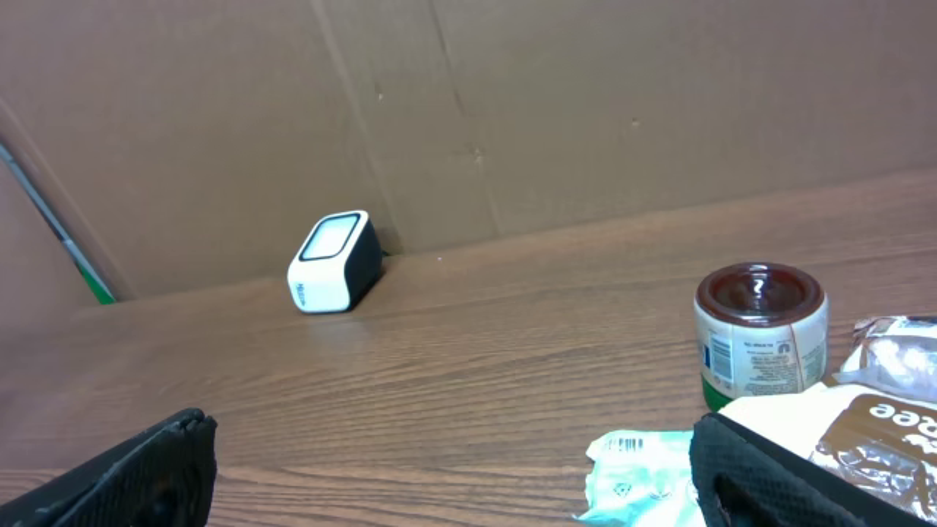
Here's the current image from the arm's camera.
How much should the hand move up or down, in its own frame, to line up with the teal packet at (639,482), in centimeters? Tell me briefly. Go 13.2 centimeters down.
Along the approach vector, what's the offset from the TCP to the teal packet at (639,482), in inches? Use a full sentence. Projected onto the approach axis, the distance from the fingertips to the teal packet at (639,482) comes to 4.0 inches.
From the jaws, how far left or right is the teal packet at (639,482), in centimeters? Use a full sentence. The lateral shift required before the jaws line up with the teal packet at (639,482) is 8.9 centimeters right.
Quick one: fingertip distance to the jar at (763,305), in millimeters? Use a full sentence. The straight-line distance between the gripper tips and the jar at (763,305) is 235 millimeters.
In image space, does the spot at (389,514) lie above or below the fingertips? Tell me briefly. In the image, the spot at (389,514) is below the fingertips.
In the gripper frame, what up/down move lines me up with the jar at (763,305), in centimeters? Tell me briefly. The gripper should go 5.9 centimeters down.
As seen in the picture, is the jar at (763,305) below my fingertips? No.
